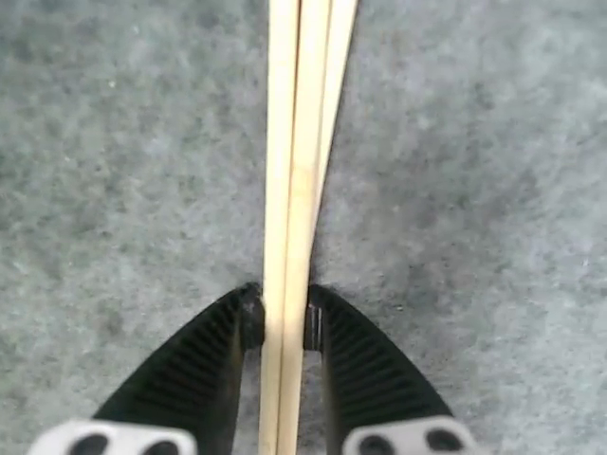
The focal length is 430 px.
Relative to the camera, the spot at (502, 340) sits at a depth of thirteen centimetres.
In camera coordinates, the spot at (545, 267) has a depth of twelve centimetres.
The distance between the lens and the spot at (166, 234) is eleven centimetres.
